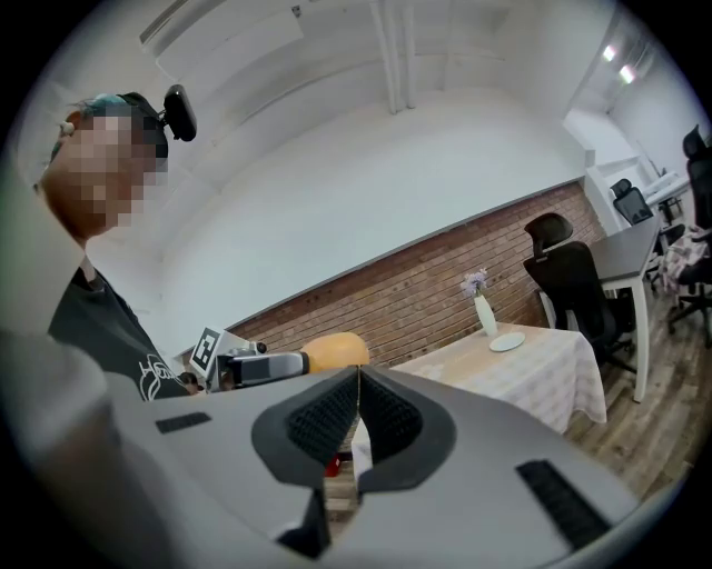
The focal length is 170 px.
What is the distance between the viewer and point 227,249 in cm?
139.3

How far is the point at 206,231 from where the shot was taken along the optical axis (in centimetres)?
152.4

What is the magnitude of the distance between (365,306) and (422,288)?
420mm

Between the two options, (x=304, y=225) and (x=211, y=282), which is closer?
(x=304, y=225)

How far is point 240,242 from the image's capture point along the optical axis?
1.359m

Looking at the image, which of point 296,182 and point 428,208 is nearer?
point 428,208

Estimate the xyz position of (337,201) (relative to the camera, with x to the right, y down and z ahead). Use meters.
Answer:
(-0.155, -0.635, 1.199)

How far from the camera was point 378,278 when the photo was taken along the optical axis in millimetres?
1201

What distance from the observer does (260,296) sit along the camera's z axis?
124.3 centimetres

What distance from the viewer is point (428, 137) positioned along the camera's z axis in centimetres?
113.0

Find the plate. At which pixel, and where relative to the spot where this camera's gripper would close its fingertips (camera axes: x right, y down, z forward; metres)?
(506, 342), offset (0.626, 0.190, 0.437)

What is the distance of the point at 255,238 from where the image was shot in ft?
4.347

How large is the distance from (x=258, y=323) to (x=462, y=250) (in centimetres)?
178.4

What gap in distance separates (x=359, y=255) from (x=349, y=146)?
3.506ft

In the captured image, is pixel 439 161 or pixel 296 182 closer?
pixel 439 161

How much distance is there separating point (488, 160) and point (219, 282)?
8.781ft

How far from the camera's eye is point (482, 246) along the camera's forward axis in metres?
1.066

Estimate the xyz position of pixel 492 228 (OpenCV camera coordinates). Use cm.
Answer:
(103.9, -43.7, 106.1)
